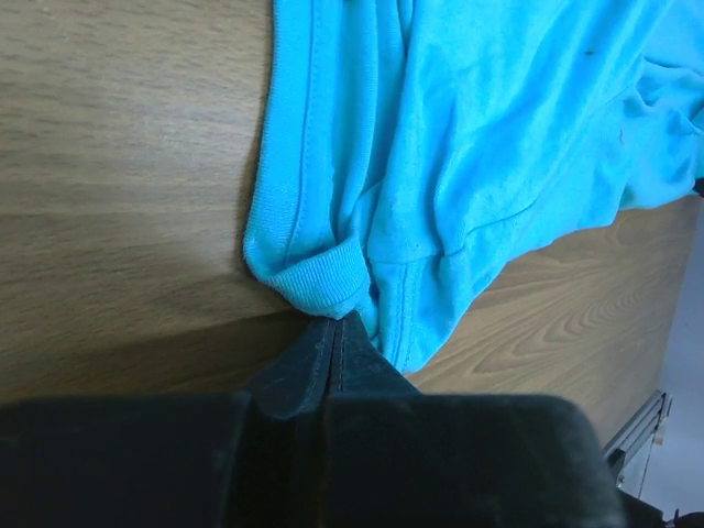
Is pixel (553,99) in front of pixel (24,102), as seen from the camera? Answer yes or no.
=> no
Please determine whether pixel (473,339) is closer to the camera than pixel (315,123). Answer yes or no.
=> no
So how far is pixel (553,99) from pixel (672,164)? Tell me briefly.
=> Going straight from pixel (553,99) to pixel (672,164) covers 30.4 centimeters.
